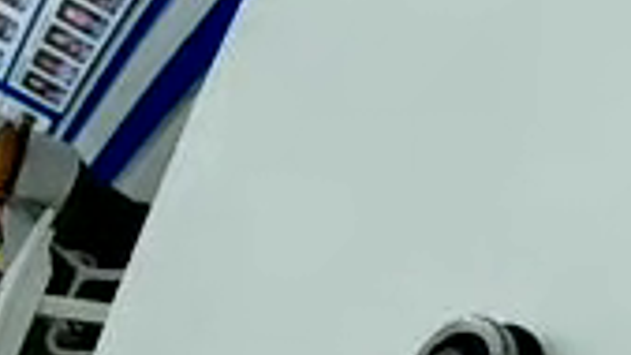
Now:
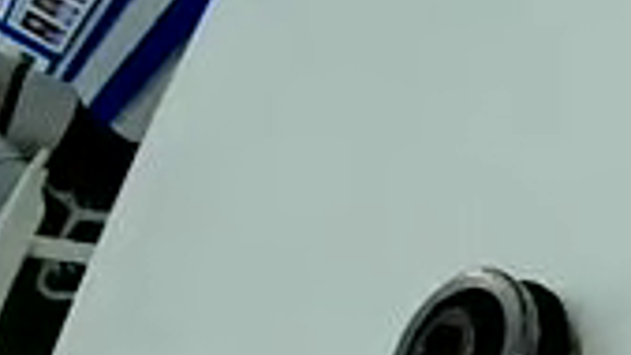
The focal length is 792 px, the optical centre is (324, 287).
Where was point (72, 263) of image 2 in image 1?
[81, 322]
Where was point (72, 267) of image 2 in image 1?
[82, 325]
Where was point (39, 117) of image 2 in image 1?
[43, 177]
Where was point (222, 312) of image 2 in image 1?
out of view
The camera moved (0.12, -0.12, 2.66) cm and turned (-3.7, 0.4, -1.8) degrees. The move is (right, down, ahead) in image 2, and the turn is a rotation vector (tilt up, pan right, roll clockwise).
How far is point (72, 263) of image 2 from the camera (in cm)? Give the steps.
In image 1: (81, 322)
Lens distortion: too large to triangulate
Estimated depth ≈ 207.5 cm
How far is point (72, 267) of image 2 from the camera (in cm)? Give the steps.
In image 1: (82, 325)
Lens distortion: too large to triangulate
Estimated depth ≈ 208.8 cm
